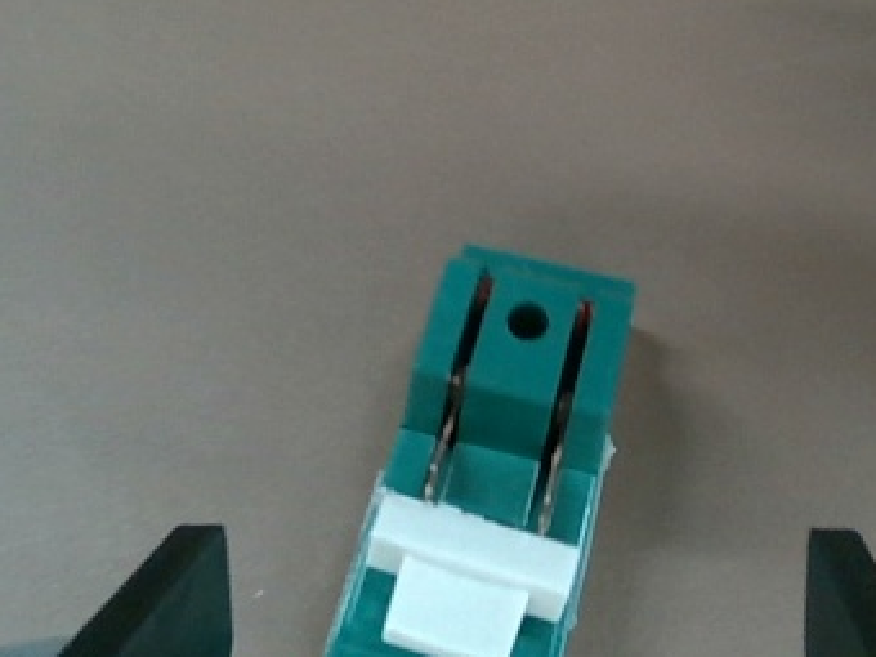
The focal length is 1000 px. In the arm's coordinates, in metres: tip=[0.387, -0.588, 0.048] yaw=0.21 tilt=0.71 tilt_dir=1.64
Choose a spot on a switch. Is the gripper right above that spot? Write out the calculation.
Switch: at (483, 611)
Going straight down, the gripper lands at: (513, 606)
Gap right in the image ≈ -0.004 m
Gap up in the image ≈ -0.001 m
Image right, in the arm's axes = (cos(yaw), sin(yaw)) = (cos(0.21), sin(0.21)) = (0.978, 0.208)
Image up, in the arm's axes = (-sin(yaw), cos(yaw)) = (-0.208, 0.978)
Move = gap right × image right + gap up × image up = -0.004 × (0.978, 0.208) + (-0.001) × (-0.208, 0.978) = (-0.004, -0.002) m
New position = tip + move = (0.387, -0.588) + (-0.004, -0.002) = (0.383, -0.590) m
Distance to move = √((-0.004)² + (-0.002)²) = 0.004 m
Lined up (within 0.02 m)? 0.004 < 0.02, so yes
